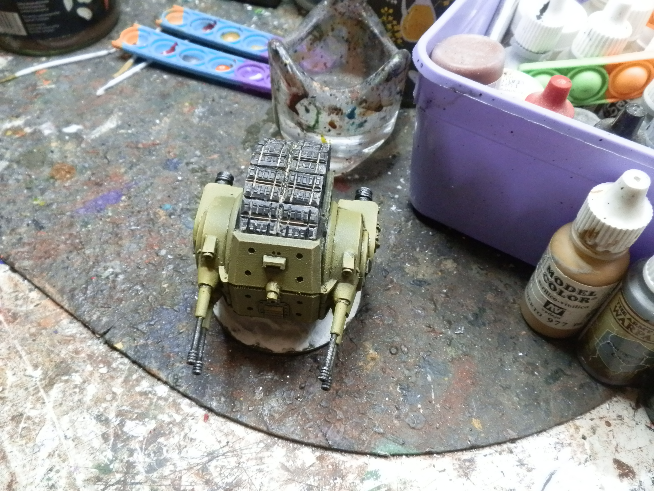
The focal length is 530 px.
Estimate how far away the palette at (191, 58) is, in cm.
31.6
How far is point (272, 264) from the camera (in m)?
0.167
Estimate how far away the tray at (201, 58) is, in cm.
31.6
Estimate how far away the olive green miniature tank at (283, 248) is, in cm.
19.9
